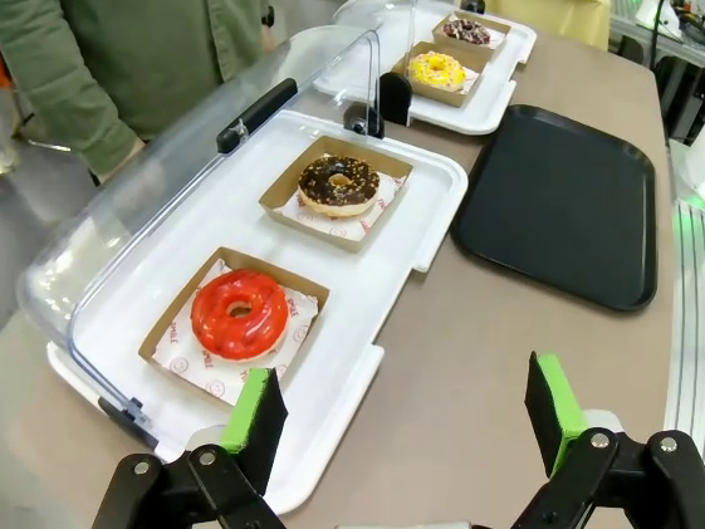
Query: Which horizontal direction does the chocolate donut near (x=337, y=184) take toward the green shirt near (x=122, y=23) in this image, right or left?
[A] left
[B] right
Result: [A] left
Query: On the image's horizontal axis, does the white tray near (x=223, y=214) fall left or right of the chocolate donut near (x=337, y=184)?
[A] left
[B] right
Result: [A] left
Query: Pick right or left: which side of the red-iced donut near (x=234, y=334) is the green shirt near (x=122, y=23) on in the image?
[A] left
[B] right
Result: [A] left
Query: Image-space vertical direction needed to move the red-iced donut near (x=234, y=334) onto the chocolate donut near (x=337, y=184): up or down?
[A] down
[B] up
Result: [B] up
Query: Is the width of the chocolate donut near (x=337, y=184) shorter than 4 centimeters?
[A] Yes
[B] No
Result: [B] No
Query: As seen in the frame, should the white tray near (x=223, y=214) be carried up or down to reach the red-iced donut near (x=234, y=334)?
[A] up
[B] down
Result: [B] down
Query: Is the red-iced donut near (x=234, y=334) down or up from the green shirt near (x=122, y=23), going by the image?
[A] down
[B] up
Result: [A] down
